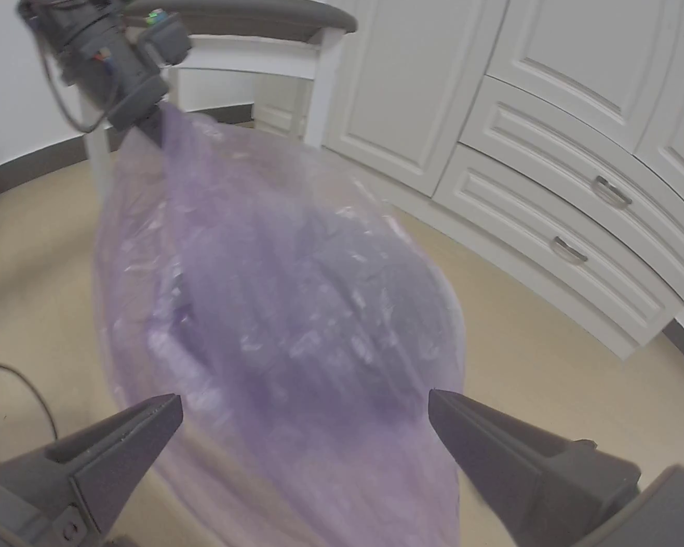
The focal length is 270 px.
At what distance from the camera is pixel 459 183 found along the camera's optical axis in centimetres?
70.2

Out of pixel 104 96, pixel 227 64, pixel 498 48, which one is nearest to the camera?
pixel 104 96

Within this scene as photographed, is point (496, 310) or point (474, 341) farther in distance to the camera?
point (496, 310)

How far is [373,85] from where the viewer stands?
0.68m

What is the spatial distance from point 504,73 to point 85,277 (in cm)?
99.9

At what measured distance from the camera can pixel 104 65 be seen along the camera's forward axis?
11.3 centimetres

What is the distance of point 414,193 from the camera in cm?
80.2

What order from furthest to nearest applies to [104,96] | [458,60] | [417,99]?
[417,99] > [458,60] > [104,96]

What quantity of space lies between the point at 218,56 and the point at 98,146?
0.765ft

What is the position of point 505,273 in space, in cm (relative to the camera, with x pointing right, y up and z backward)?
(48.5, -0.2, -74.8)

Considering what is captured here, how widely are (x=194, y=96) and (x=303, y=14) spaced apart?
1.01 metres

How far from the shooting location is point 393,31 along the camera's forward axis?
0.57 m

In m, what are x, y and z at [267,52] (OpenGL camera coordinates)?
(-0.083, 0.270, -0.260)

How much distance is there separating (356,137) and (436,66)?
0.32m

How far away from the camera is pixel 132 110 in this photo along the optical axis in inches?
5.18

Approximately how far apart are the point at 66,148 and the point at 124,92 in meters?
0.96

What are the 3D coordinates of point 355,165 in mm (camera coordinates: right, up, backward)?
(51, 358, -861)

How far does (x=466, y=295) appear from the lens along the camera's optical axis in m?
0.63

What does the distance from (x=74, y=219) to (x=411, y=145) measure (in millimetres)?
927

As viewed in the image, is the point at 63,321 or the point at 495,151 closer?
the point at 63,321

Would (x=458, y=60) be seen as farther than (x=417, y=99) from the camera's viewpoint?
No

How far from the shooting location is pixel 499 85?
514 mm

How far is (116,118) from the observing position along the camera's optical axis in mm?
126
